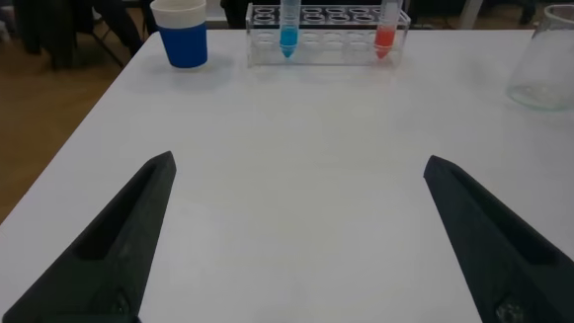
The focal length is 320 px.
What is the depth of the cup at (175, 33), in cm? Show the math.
True size ≈ 6.3 cm
Opposite edges: (160, 34), (205, 32)
Size in pixels = √((205 - 160)² + (34 - 32)²) = 45 px
Distance from the camera = focal length · true size / size in pixels = 320 · 6.3 / 45 = 44.8 cm
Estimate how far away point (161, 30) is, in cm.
44.4
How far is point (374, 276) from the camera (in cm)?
24.2
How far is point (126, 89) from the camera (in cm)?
44.7
